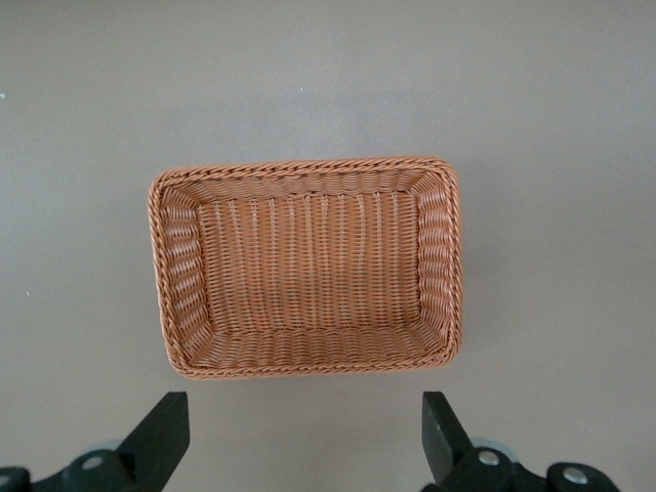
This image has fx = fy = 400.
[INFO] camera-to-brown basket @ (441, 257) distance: 0.460 m
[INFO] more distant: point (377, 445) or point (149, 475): point (377, 445)
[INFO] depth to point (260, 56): 0.473 m
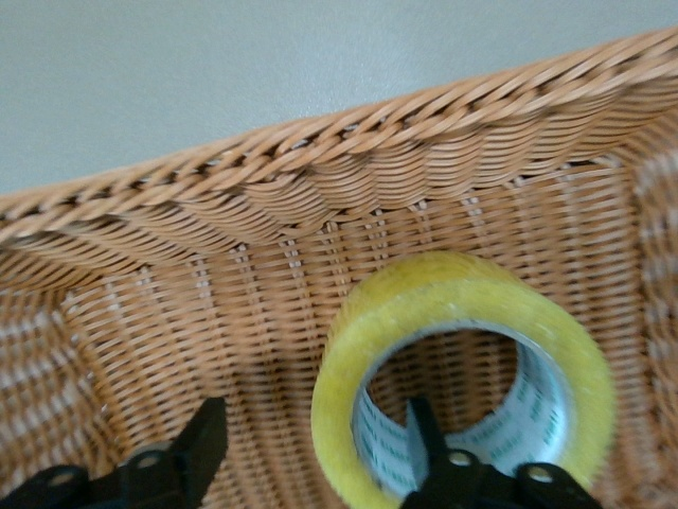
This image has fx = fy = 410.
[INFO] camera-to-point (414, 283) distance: 0.146 m
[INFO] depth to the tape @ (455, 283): 0.139 m
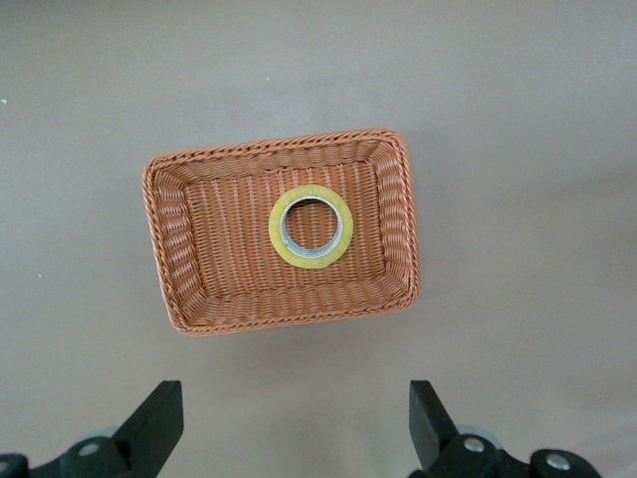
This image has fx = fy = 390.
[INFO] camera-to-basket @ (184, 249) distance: 0.540 m
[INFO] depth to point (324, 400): 0.602 m
